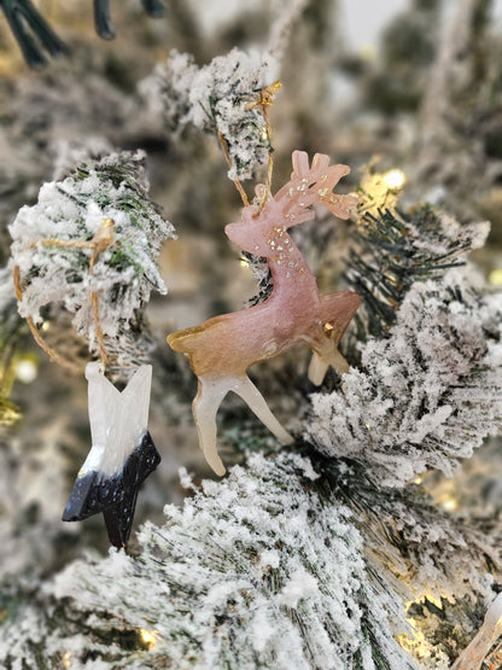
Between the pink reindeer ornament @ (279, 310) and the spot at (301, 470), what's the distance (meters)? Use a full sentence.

The real-world distance between the pink reindeer ornament @ (279, 310) and the spot at (301, 470) is approximately 0.041 meters.

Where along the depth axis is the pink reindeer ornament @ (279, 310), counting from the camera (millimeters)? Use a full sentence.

Seen from the camera, the pink reindeer ornament @ (279, 310) lies at a depth of 151 millimeters.

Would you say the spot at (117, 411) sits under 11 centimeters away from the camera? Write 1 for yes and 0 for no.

0

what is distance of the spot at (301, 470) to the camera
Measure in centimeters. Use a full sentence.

From the viewpoint of this photo, the spot at (301, 470) is 15.5 centimeters away.

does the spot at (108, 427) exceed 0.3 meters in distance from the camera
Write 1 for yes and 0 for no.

0

